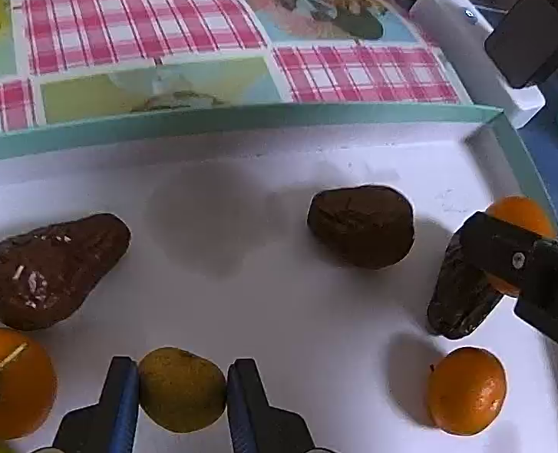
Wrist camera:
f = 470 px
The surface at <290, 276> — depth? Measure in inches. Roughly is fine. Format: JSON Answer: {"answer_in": 8}
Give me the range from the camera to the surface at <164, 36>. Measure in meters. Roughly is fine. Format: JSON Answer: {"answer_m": 0.23}
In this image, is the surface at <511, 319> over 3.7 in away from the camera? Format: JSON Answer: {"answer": true}
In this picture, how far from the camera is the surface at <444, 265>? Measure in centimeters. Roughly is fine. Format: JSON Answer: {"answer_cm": 21}
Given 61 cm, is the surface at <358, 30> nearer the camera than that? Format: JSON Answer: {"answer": true}
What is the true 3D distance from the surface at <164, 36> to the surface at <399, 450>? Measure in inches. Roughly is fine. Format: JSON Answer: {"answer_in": 9}
